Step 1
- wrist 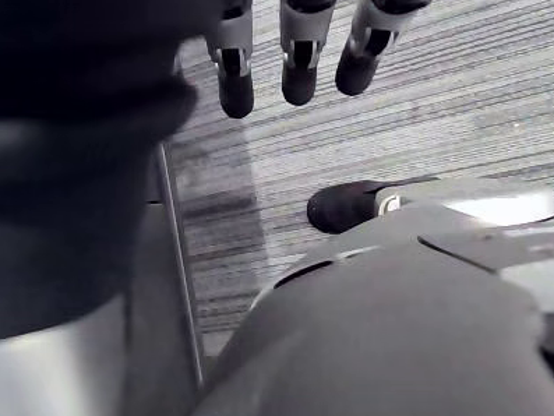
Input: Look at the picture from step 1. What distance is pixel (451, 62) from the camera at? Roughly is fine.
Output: 583 millimeters
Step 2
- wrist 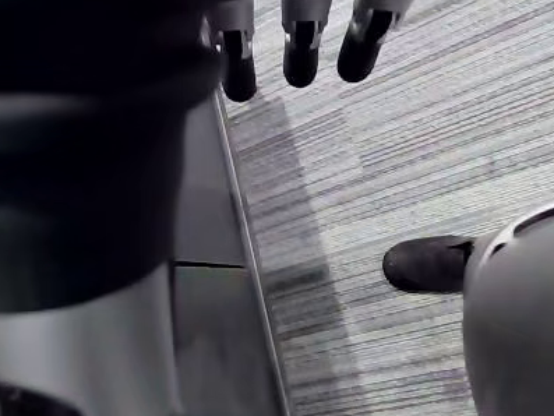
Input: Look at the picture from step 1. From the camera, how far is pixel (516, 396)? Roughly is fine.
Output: 79 millimeters
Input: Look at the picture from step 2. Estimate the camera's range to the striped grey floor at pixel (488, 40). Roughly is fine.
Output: 606 millimeters
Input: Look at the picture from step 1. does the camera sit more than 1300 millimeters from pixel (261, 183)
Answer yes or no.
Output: no
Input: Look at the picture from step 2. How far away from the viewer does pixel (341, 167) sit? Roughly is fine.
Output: 669 millimeters
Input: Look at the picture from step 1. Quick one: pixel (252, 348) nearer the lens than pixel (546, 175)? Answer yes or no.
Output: yes
